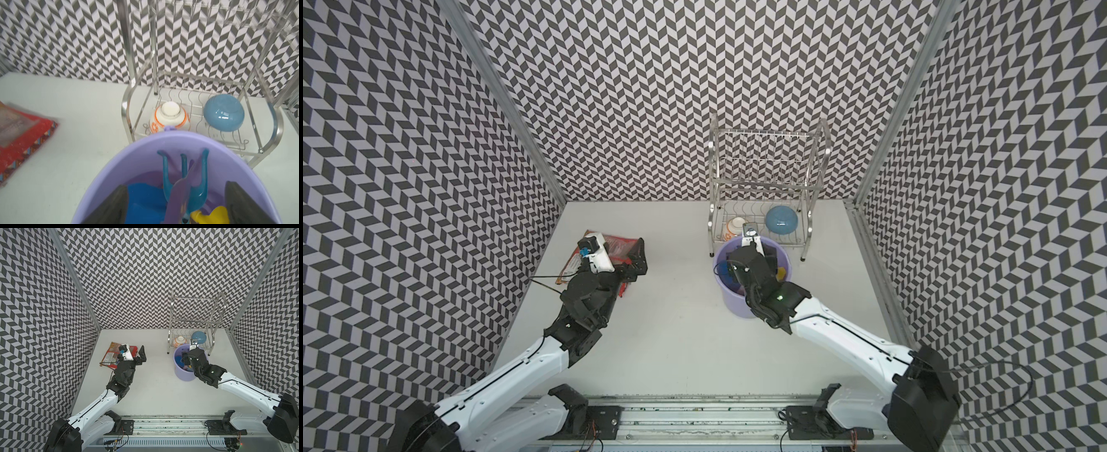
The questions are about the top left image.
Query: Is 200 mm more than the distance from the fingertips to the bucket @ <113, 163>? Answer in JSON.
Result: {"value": true}
